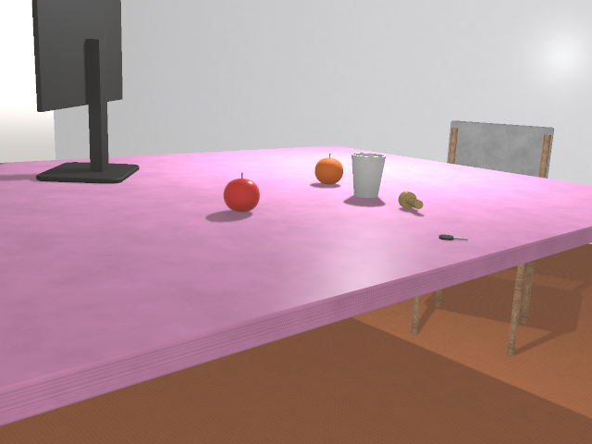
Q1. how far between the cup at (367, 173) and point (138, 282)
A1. approximately 63.5 centimetres

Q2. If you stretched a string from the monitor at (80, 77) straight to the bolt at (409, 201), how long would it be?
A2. approximately 68.7 centimetres

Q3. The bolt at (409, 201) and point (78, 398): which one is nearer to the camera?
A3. point (78, 398)

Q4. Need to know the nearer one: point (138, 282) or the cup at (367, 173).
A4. point (138, 282)

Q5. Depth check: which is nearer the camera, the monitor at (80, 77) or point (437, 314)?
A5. the monitor at (80, 77)

